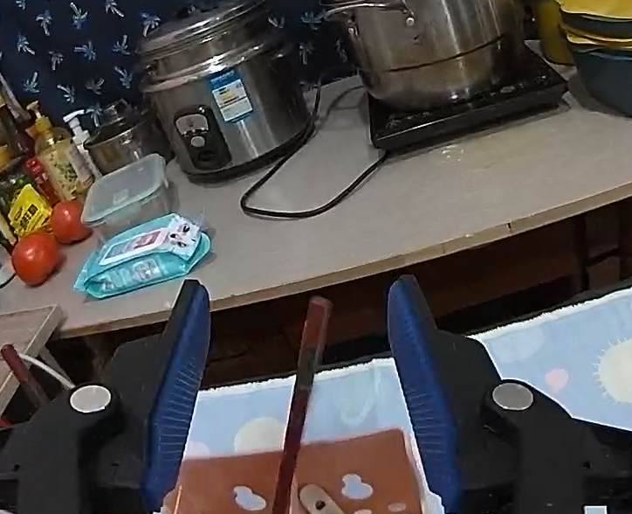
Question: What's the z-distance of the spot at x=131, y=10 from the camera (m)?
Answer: 0.986 meters

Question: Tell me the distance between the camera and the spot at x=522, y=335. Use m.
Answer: 0.432 meters

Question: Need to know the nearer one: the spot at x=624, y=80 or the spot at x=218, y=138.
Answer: the spot at x=624, y=80

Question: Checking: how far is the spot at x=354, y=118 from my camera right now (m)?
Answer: 0.906 meters

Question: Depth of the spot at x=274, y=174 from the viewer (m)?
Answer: 0.828 meters

